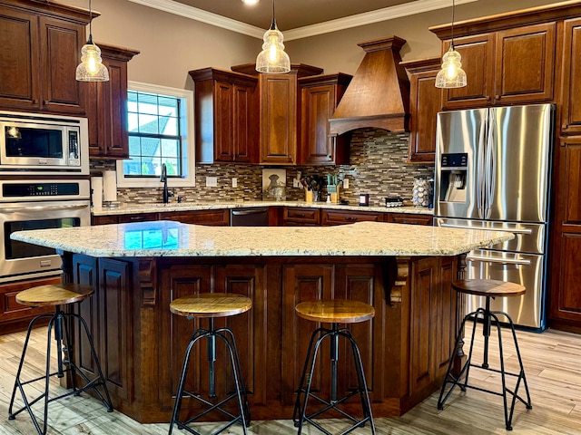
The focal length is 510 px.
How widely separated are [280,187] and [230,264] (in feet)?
13.8

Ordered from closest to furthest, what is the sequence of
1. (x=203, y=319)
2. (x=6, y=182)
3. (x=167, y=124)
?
(x=203, y=319)
(x=6, y=182)
(x=167, y=124)

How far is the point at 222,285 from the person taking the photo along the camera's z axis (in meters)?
2.58

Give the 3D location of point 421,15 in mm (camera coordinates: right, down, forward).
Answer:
(1414, -2178, 5504)

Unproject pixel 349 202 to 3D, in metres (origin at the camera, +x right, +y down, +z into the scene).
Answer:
(0.70, -0.18, 6.13)

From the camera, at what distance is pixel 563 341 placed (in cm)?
401

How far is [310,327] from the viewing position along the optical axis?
2.65 m

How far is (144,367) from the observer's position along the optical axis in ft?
8.38

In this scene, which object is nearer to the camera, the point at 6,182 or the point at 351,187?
the point at 6,182

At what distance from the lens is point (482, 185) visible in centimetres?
437

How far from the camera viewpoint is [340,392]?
267 cm

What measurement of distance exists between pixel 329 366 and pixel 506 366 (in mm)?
1477

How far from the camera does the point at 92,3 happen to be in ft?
16.2

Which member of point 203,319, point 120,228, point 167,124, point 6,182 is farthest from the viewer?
point 167,124

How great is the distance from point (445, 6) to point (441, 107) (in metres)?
1.33

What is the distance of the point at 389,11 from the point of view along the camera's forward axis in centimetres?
572

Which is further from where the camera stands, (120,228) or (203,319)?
(120,228)

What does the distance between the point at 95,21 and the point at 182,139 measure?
5.04ft

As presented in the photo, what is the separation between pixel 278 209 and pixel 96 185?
211cm

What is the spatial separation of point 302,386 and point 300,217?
10.9 feet

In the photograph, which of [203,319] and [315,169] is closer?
[203,319]

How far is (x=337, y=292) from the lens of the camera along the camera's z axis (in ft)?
8.62

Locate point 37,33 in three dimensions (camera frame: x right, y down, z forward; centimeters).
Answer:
(-200, -146, 405)
